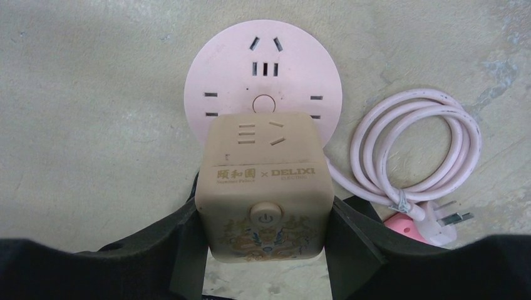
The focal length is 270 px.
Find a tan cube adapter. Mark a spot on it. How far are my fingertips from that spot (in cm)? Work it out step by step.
Where the fingertips would meet: at (267, 202), depth ≈ 14.8 cm
Tan cube adapter: at (264, 195), depth ≈ 10.8 cm
Ahead = object depth - fingertip depth = 10.8 - 14.8 = -4.0 cm
Right of the fingertips ≈ 0.0 cm
Down from the fingertips ≈ -1.0 cm
Distance = √(ahead² + right² + down²) = √((-4.0)² + 0.0² + (-1.0)²) = 4.1 cm
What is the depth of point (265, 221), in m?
0.115
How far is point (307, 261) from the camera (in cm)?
26.9
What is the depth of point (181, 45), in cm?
18.2
